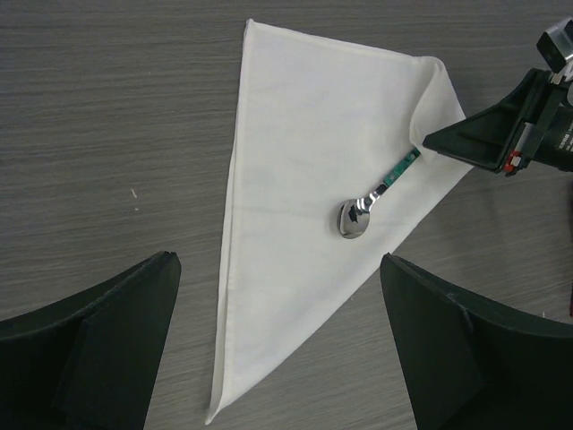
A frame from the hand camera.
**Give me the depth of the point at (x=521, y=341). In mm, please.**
62 millimeters

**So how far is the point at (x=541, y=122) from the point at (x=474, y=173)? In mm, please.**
170 millimeters

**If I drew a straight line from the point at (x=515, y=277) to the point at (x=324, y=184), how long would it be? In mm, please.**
298 millimeters

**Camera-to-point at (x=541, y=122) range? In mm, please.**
330 millimeters

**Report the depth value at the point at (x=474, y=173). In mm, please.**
495 millimeters

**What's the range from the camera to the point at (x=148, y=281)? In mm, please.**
115 millimeters

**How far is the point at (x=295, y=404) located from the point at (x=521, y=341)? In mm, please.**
371 millimeters

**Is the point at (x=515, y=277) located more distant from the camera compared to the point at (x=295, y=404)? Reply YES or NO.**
YES

